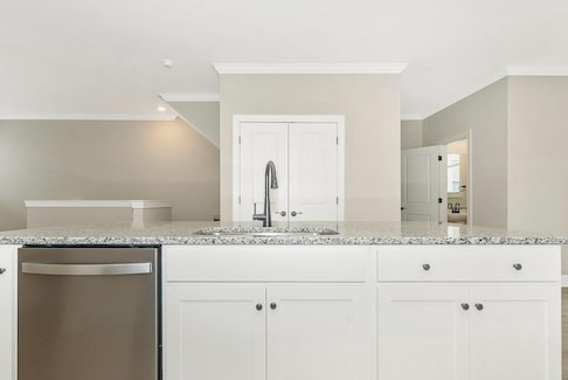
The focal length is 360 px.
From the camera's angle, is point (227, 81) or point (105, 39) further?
point (227, 81)

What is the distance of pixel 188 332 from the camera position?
146 centimetres

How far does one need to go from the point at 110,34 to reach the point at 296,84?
1.96 metres

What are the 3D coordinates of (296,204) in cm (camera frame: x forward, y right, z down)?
(410, 14, 16)

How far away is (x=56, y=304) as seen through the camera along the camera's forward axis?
4.66 feet

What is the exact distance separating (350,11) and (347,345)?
2.55 metres

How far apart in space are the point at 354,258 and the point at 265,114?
2.92 meters

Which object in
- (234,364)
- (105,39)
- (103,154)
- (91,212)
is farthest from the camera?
(103,154)

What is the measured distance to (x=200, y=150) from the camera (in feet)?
22.1

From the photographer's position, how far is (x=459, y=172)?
778 cm

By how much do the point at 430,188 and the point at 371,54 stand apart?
2.69m

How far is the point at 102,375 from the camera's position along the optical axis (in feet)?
4.66

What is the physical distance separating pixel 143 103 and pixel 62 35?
8.11 feet

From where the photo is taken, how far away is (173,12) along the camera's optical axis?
115 inches

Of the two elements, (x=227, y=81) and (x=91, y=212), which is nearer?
(x=227, y=81)

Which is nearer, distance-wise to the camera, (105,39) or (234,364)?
(234,364)

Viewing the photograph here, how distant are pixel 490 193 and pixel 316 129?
2.45 meters

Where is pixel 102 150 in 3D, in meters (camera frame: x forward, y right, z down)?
(6.61, -3.41, -0.74)

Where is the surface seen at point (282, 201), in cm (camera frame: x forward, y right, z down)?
(408, -2, 14)

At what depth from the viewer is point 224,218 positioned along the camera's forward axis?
4.05m

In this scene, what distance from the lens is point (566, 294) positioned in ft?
12.9

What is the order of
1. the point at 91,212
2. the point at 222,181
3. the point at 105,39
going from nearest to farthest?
the point at 105,39 < the point at 222,181 < the point at 91,212

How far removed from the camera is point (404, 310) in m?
1.49
